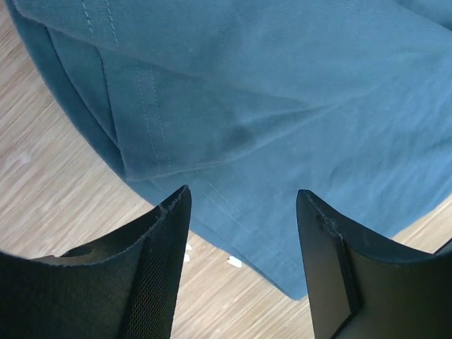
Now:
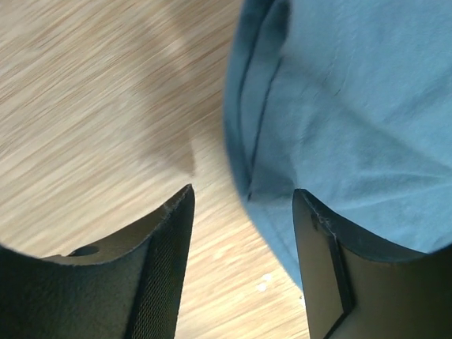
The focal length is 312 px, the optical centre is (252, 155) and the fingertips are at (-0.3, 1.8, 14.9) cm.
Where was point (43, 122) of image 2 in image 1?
out of view
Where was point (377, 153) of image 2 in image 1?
[234, 101]
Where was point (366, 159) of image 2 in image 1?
[227, 108]
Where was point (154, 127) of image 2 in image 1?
out of view
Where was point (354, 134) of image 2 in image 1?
[204, 88]
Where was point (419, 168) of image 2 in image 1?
[277, 107]
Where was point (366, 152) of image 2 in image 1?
[224, 102]
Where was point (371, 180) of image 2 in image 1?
[245, 128]
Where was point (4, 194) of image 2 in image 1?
out of view
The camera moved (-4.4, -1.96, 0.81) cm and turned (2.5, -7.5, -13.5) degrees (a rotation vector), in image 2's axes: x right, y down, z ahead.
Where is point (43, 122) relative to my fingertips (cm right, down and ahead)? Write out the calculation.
In image 1: out of view, so can't triangulate
Depth by eye ≈ 13.4 cm
Right of the camera ≈ -9.2 cm
Down from the camera ≈ -1.5 cm
Offset = (right, down, depth) - fingertips = (-9.2, -1.5, 13.4) - (-0.3, 1.8, 14.9) = (-8.9, -3.3, -1.5) cm
If I closed now, would that point be between the fingertips? no
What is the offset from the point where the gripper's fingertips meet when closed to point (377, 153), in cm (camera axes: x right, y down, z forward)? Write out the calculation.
In image 1: (234, 101)
Lens distortion: small
Without the rotation = (234, 101) rotated by (-2.5, 7.5, 13.5) degrees = (286, 117)
Disparity in x = 286 - 377 = -91 px
Pixels from centre = 286 - 252 = 34 px
Depth = (focal length × move right - pixels from centre × move ahead) / disparity = (312 × (-4.4) - 34 × 0.81) / (-91) = (-1372.8 - 27.54) / (-91) = -1400.34 / (-91) = 15.4 cm
Right of the camera = (x - centre x) × depth / focal length = (377 - 252) × 15.4 / 312 = 6.2 cm
Down from the camera = (y - centre y) × depth / focal length = (153 - 155) × 15.4 / 312 = -0.1 cm
Offset = (right, down, depth) - fingertips = (6.2, -0.1, 15.4) - (-0.3, 1.8, 14.9) = (6.5, -1.9, 0.5) cm
If I closed now, would that point be between the fingertips? no
